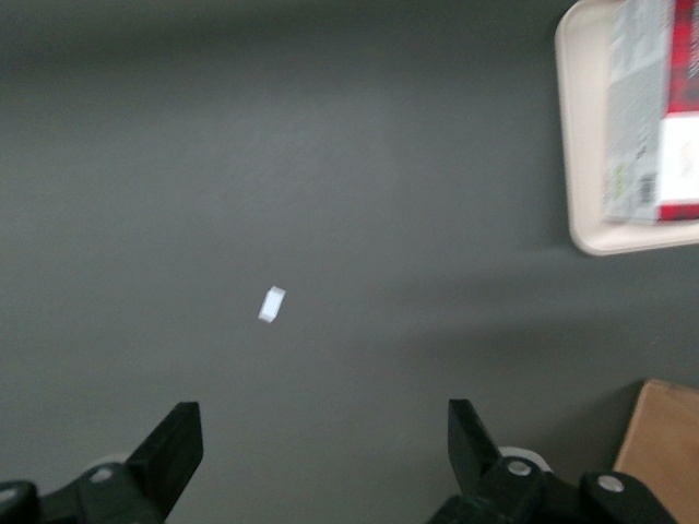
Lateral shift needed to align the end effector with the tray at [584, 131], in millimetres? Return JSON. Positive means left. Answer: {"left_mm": -266}
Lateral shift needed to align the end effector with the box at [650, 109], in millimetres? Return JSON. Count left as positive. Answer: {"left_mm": -284}
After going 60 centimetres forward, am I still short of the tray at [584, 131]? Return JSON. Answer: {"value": false}
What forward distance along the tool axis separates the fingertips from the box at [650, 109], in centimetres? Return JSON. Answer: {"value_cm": 24.6}
